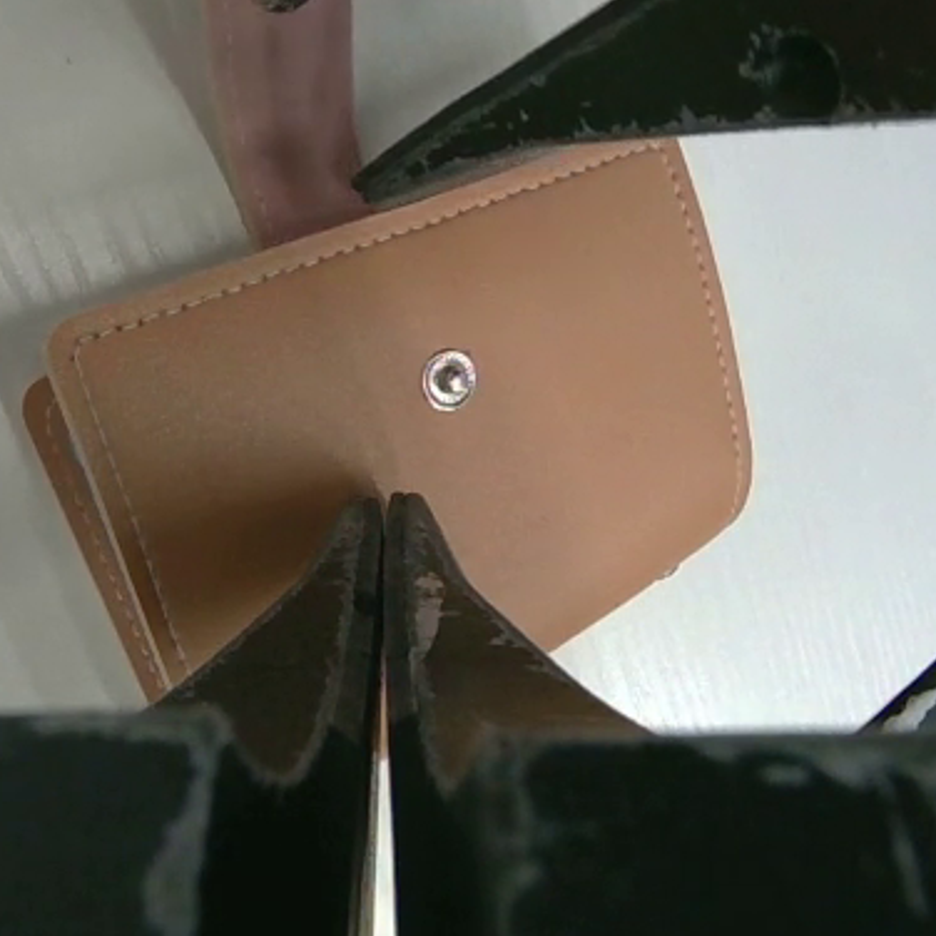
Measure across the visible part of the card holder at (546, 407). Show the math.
Physical span ≈ 10.9 cm
Edge pixels: (85, 559), (729, 336)
Apparent span = √((729 − 85)² + (559 − 336)²) = 682 px
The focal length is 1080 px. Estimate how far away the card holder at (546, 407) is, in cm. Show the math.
Depth = focal length × physical span ÷ apparent span = 1080 × 10.9 ÷ 682 = 17.3 cm
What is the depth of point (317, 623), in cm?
9.6
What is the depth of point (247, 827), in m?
0.04
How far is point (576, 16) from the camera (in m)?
0.19
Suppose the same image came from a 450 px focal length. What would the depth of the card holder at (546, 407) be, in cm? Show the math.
Depth = focal length × physical span ÷ apparent span = 450 × 10.9 ÷ 682 = 7.2 cm
